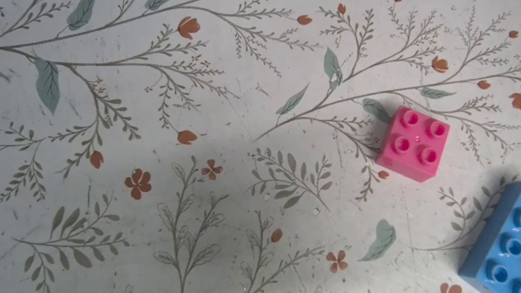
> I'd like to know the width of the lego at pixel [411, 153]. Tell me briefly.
Something like 3.3cm.
